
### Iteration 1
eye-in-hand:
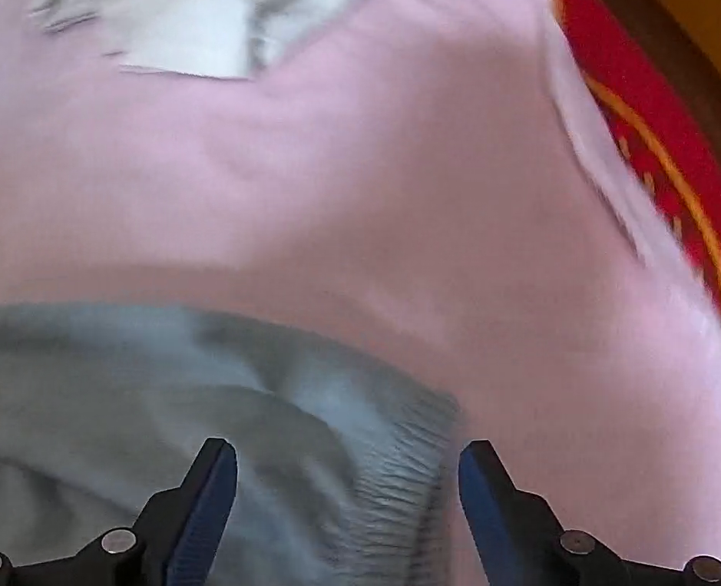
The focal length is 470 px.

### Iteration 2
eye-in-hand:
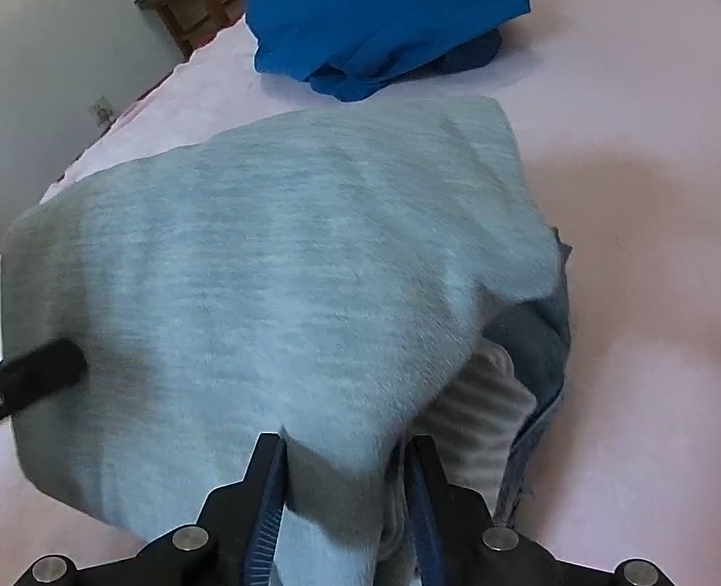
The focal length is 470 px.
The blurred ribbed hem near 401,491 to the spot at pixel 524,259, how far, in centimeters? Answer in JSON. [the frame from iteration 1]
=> {"value_cm": 10}
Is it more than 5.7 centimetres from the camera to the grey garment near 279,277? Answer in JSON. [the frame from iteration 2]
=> {"value": true}
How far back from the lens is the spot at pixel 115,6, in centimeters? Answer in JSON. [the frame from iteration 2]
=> {"value_cm": 134}
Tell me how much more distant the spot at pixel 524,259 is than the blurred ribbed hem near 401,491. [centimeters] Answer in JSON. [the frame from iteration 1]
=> {"value_cm": 4}
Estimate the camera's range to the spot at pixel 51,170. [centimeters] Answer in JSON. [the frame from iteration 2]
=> {"value_cm": 141}
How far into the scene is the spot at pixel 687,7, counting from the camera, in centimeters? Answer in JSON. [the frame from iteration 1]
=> {"value_cm": 20}
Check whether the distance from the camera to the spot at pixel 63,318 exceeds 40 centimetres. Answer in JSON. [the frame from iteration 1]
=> {"value": false}
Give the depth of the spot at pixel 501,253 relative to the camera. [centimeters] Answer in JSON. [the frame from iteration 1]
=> {"value_cm": 18}
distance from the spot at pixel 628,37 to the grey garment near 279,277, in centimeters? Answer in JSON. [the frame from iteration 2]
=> {"value_cm": 49}
